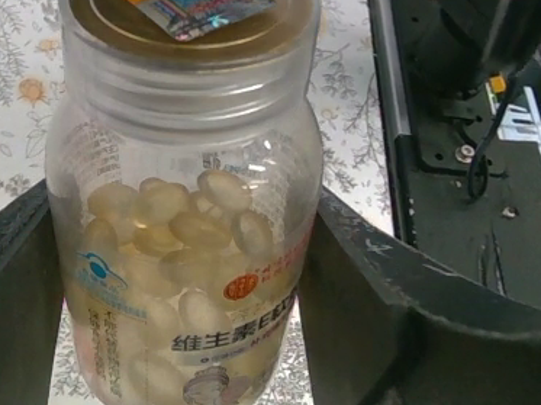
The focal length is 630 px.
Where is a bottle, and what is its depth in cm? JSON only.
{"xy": [184, 150], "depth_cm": 9.0}
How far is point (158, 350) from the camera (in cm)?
11.2
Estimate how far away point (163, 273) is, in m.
0.10
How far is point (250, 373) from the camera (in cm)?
12.3
